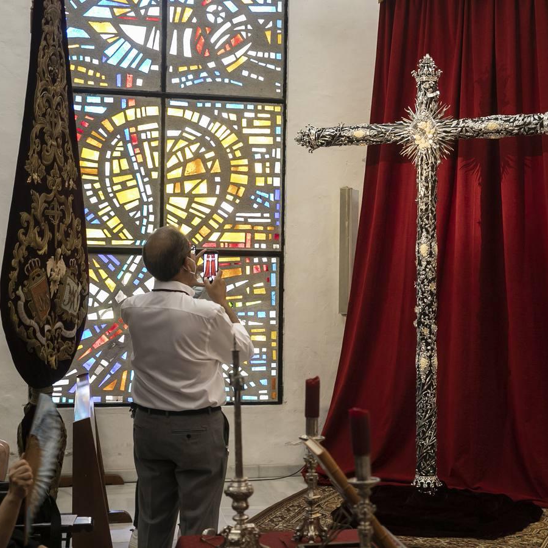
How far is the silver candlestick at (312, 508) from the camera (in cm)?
216.4
